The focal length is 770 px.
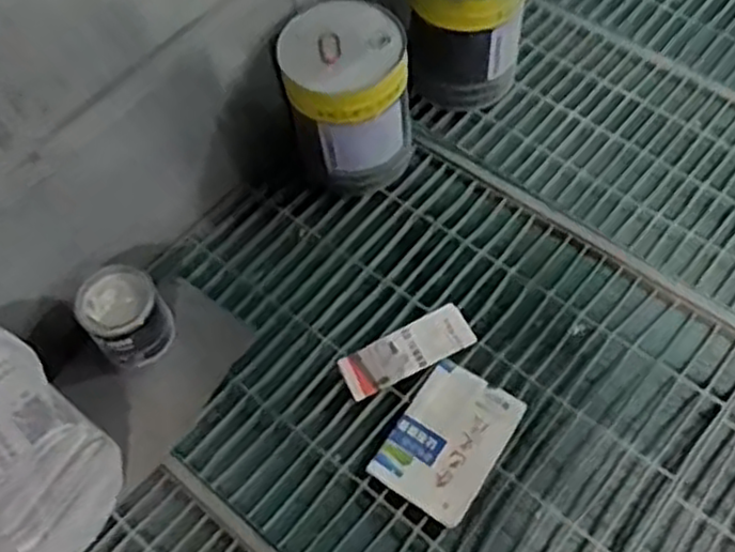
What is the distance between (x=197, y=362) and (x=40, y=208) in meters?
0.45

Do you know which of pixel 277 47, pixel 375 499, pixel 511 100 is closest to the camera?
pixel 375 499

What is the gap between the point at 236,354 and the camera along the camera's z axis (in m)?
1.65

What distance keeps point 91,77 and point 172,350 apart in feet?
1.93

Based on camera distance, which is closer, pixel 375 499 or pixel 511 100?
pixel 375 499

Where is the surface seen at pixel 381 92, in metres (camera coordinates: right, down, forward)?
(0.030, -0.376, 1.589)

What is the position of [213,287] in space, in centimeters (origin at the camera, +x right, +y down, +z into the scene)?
(-34.7, 2.5, 173.9)

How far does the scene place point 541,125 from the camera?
186.4cm

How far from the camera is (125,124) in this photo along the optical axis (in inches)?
56.08

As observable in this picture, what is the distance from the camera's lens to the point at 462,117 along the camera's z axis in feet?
6.28

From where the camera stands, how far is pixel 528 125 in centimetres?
186.8

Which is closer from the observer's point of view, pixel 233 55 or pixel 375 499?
pixel 375 499

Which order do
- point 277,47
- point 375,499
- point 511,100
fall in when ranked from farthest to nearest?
point 511,100 > point 277,47 > point 375,499

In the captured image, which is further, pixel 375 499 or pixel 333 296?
pixel 333 296

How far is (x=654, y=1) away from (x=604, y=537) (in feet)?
4.49

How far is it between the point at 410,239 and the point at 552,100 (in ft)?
1.67

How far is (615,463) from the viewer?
1491 millimetres

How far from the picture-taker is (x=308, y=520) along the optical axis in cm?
144.7

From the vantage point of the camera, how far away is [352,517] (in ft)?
4.74

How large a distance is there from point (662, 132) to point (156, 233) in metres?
1.20

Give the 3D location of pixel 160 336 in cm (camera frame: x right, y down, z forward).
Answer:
(-42.1, 12.3, 157.5)

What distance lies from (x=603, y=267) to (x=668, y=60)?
63.4cm

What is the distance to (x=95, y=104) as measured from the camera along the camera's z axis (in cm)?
135.4
